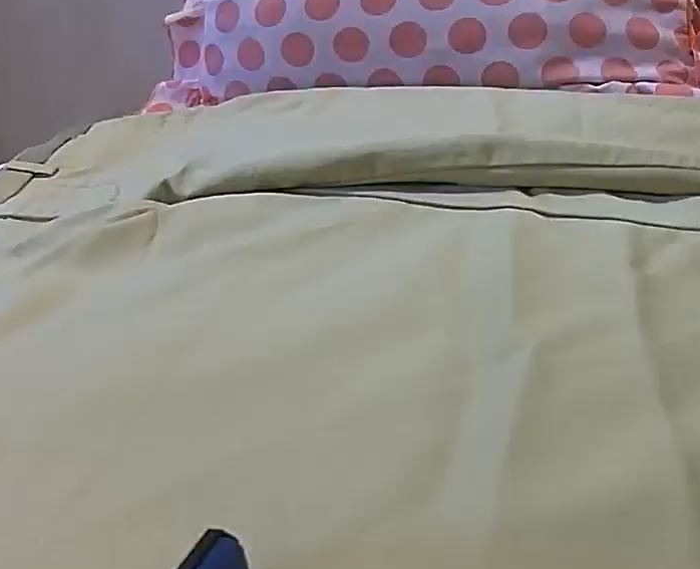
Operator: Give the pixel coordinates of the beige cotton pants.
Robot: 469,377
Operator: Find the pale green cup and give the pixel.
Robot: I don't see the pale green cup anywhere in the frame.
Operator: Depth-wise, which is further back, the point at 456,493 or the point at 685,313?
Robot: The point at 685,313 lies farther out.
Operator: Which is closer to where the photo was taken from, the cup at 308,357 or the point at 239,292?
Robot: I don't see the cup anywhere in the frame.
